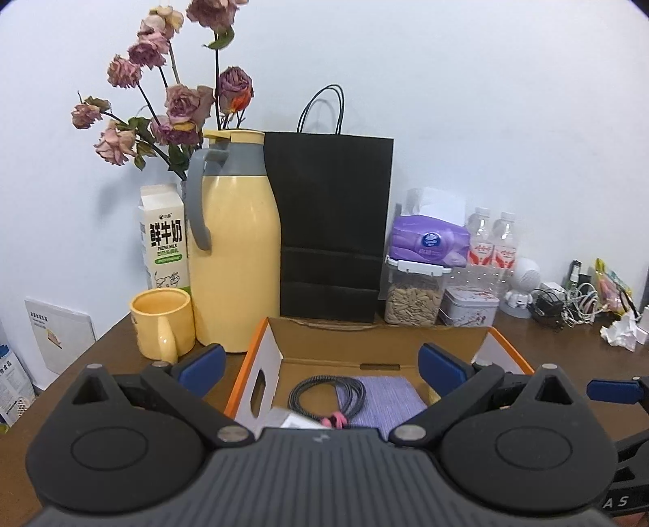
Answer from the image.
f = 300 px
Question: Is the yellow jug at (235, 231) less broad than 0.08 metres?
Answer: No.

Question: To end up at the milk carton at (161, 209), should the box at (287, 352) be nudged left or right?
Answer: Left.

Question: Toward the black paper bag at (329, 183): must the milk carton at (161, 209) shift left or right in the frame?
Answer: Right.

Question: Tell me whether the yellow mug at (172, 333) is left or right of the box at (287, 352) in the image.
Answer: Left.

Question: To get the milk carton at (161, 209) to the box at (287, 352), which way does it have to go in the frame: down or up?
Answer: Down.

